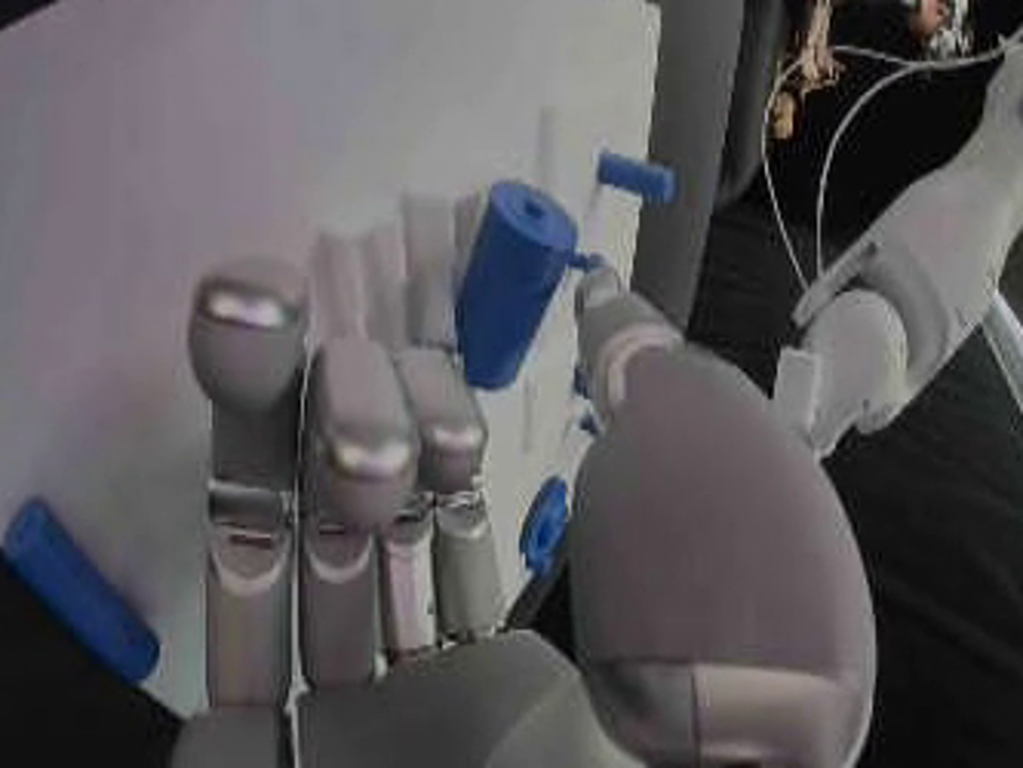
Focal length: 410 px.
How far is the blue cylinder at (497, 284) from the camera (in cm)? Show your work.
Physical size ≈ 3.1 cm
Edge pixels: (464, 274), (549, 301)
Size in the image = √((549 − 464)² + (301 − 274)²) = 89 px
Depth = focal length × physical size ÷ size in the image = 410 × 3.1 ÷ 89 = 14.3 cm
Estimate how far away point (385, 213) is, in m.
0.128
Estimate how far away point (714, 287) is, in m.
1.658
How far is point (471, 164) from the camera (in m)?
0.149
